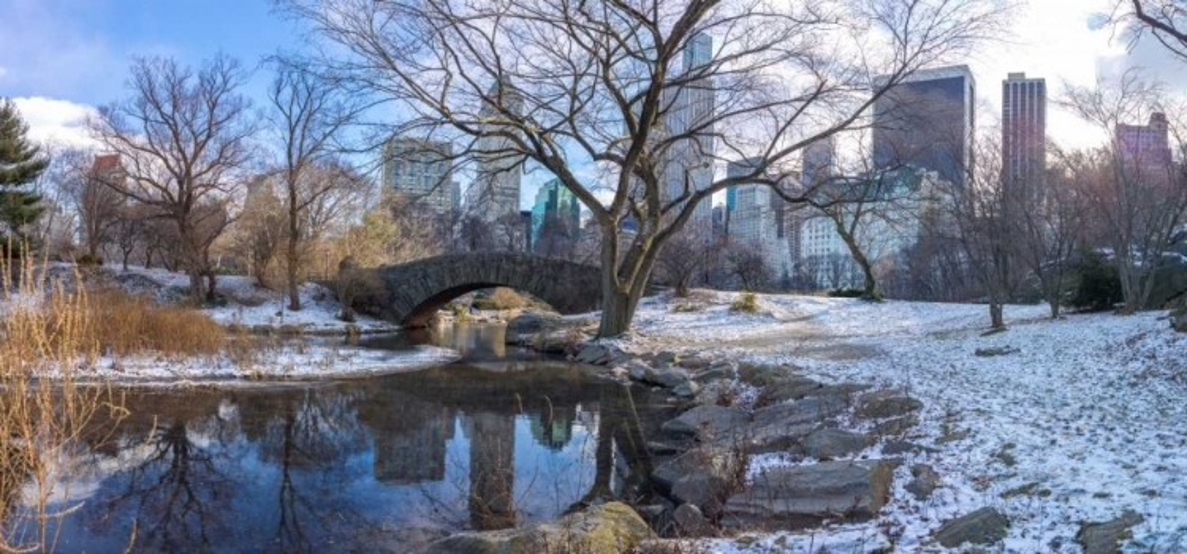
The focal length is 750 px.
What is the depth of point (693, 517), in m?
5.281
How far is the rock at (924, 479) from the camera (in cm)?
519.1
